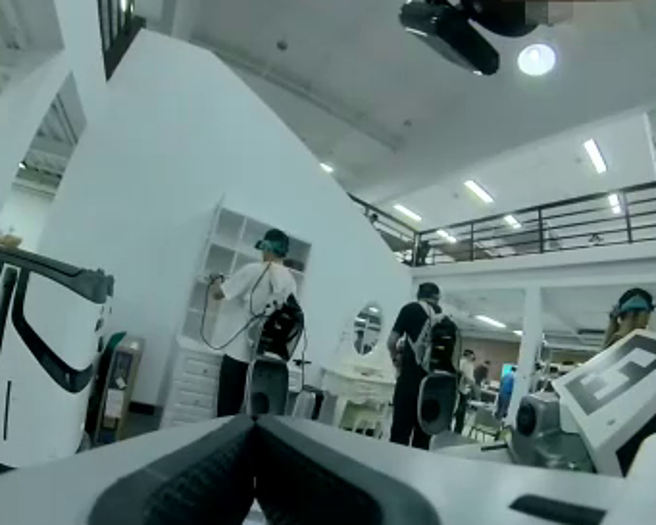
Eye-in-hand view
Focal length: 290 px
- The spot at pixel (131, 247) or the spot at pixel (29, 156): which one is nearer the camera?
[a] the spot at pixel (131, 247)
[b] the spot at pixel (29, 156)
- a
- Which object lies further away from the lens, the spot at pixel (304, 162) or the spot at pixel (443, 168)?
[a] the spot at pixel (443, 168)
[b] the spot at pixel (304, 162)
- a
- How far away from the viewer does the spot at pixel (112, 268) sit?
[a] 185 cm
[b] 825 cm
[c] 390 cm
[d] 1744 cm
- a
